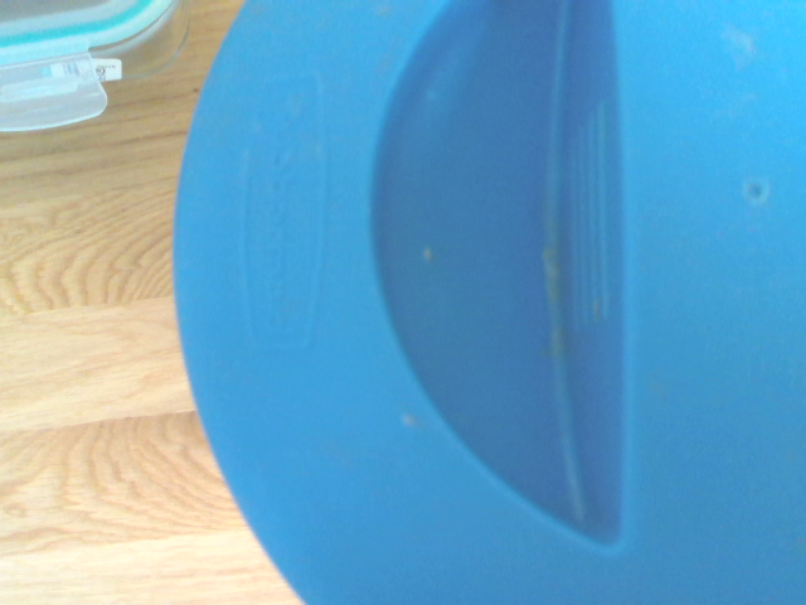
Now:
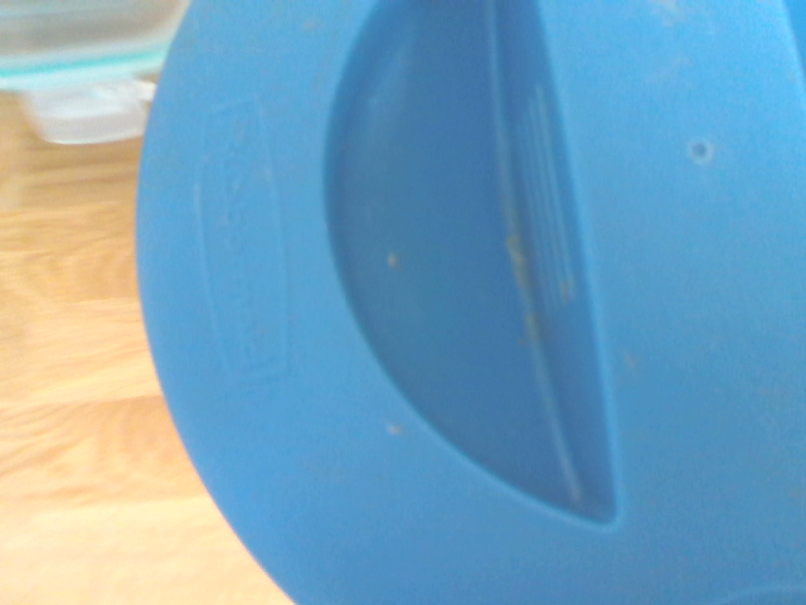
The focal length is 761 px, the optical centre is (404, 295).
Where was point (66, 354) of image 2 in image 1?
[20, 373]
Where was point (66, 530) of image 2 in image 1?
[22, 575]
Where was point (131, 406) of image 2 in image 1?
[96, 432]
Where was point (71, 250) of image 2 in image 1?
[25, 252]
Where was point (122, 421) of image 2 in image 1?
[86, 450]
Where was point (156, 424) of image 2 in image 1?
[125, 452]
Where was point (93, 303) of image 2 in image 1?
[52, 313]
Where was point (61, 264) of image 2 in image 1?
[14, 268]
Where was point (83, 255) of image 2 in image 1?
[40, 258]
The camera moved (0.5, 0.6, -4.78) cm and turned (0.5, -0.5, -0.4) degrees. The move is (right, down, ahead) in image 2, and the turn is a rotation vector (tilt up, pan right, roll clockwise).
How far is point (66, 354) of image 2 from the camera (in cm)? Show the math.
Same point in image 1: (20, 373)
Lens distortion: small
Corrected for the turn = (20, 373) rotated by (-0.5, 0.5, 0.4) degrees = (27, 377)
Disparity in x = 27 - 66 = -39 px
Pixels from centre = 27 - 404 = -377 px
Depth = (focal length * move right - pixels from centre * move ahead) / disparity = (761 * 0.5 - (-377) * (-4.78)) / (-39) = (380.5 - 1802.06) / (-39) = -1421.56 / (-39) = 36.5 cm
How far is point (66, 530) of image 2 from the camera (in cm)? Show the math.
Same point in image 1: (22, 575)
Lens distortion: small
Corrected for the turn = (22, 575) rotated by (-0.5, 0.5, 0.4) degrees = (27, 579)
Disparity in y = 579 - 530 = 49 px
Pixels from centre = 579 - 295 = 284 px
Depth = (focal length * move down - pixels from centre * move ahead) / disparity = (761 * 0.6 - 284 * (-4.78)) / 49 = (456.6 - (-1357.52)) / 49 = 1814.12 / 49 = 37.0 cm
